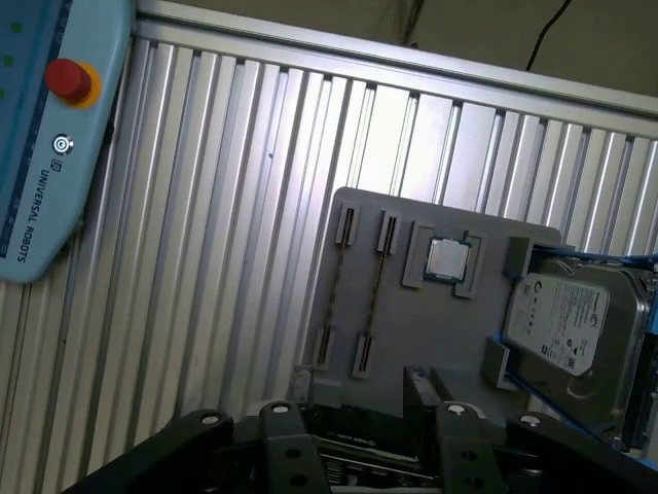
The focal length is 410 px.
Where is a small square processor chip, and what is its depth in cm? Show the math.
Pixel: (447, 258)
Opposite edges: (443, 279), (451, 240)
Size in the image = √((451 - 443)² + (279 - 240)²) = 40 px
Actual size ≈ 3.4 cm
Depth = focal length · actual size / size in the image = 410 · 3.4 / 40 = 34.9 cm
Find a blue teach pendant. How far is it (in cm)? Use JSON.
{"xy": [52, 134], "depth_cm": 32.8}
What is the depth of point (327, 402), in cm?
34.2
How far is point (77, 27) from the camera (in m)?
0.322
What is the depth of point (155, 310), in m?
0.375
